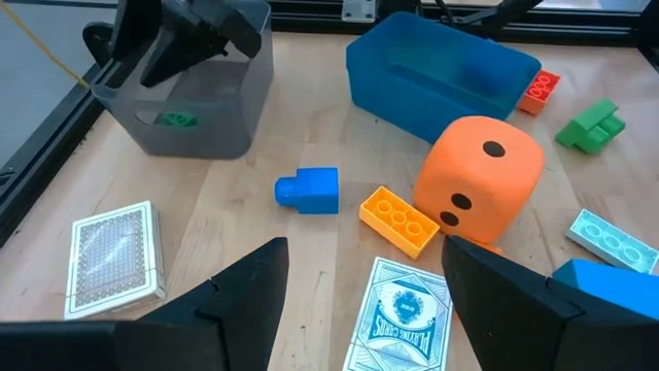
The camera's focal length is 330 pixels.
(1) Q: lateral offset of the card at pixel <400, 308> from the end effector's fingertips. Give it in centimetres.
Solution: Best guess: 4 centimetres to the right.
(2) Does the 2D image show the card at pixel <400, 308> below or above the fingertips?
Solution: The card at pixel <400, 308> appears below the fingertips in the 2D image.
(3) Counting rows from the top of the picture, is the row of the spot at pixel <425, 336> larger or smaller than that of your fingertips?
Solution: The row number is larger for the spot at pixel <425, 336>.
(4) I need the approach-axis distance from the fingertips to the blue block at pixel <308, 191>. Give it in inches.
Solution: That'd be 7 inches.
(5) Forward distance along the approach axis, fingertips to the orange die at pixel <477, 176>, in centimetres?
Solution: About 14 centimetres along the axis.
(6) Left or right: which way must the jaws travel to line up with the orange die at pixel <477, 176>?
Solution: My answer: right.
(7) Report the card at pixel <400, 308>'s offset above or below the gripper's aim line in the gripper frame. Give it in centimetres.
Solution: The TCP, moving up or down in the gripper frame to center on the card at pixel <400, 308>, needs to go 11 centimetres down.
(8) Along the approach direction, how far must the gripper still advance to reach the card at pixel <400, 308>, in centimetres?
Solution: The card at pixel <400, 308>: 11 centimetres.
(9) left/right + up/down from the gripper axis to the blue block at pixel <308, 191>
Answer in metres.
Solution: Move the gripper 0.03 metres to the left and 0.05 metres down.
